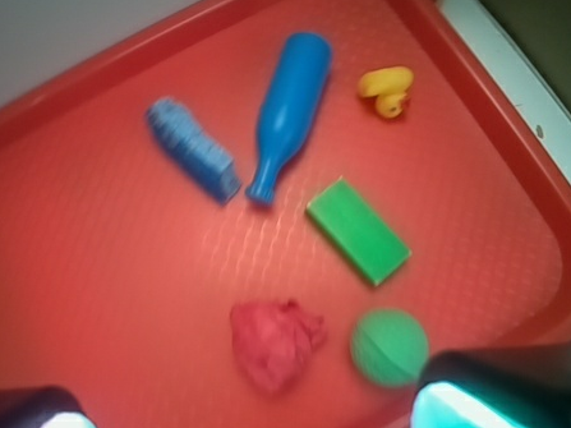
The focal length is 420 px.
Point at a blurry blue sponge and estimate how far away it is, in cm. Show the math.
Position in the image: (190, 150)
Endpoints: (152, 105), (235, 193)
Apparent size = √((235 - 152)² + (193 - 105)²) = 121 px
Real size ≈ 8.1 cm
Depth = focal length · real size / apparent size = 420 · 8.1 / 121 = 28.1 cm
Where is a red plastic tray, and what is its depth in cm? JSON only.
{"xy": [511, 174], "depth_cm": 26.9}
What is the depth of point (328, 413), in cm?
24.8
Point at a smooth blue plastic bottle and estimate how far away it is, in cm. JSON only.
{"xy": [288, 109], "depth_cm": 26.3}
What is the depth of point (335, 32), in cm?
29.3
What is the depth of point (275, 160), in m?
0.263
